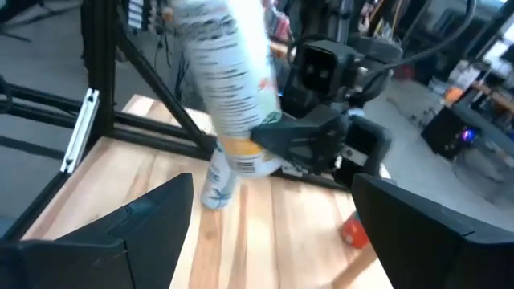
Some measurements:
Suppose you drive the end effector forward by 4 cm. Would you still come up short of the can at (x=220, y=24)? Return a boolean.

true

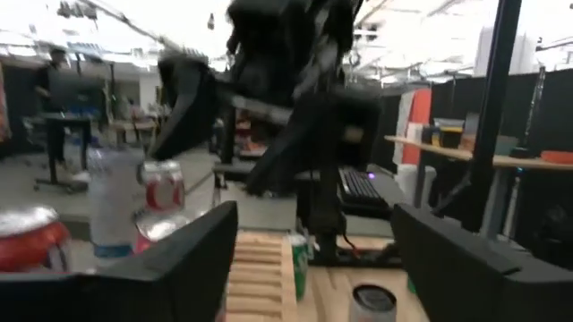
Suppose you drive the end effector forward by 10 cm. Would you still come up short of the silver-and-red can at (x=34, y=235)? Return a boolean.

false

